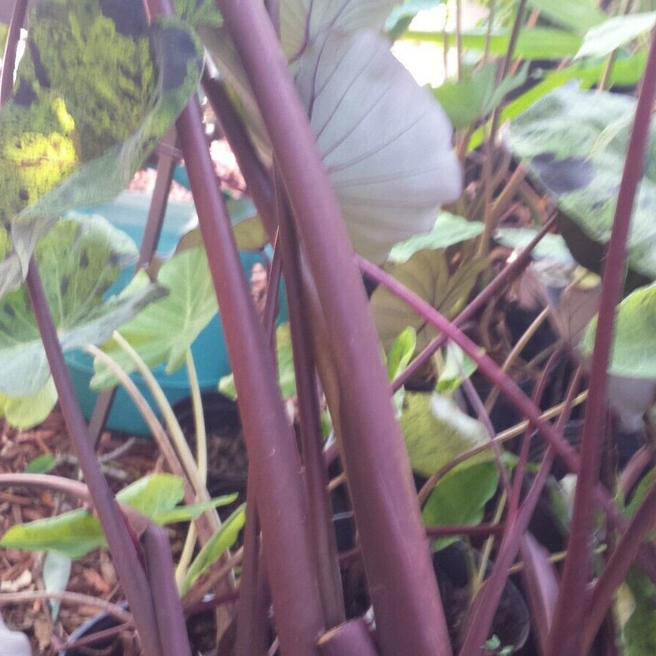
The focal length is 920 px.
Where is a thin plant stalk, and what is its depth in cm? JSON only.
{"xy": [493, 376], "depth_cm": 63.8}
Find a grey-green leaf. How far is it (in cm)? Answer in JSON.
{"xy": [379, 139], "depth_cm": 55.7}
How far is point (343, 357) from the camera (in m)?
0.503
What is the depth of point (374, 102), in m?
0.542
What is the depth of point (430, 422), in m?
0.761
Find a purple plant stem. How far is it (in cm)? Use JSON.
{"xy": [296, 264], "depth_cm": 54.0}
